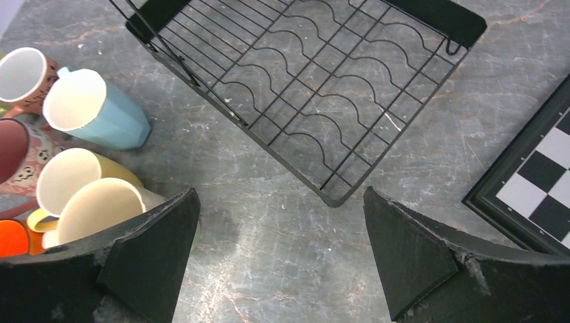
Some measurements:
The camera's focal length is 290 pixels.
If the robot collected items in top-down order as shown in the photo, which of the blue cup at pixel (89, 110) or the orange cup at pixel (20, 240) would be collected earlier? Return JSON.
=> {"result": "the blue cup"}
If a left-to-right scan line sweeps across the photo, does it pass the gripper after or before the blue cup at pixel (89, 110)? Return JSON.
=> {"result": "after"}
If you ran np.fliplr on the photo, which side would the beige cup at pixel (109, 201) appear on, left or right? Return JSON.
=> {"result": "right"}
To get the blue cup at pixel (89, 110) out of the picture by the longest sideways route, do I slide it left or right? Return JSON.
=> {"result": "right"}
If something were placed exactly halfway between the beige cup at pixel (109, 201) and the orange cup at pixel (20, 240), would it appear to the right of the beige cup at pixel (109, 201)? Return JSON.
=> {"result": "no"}
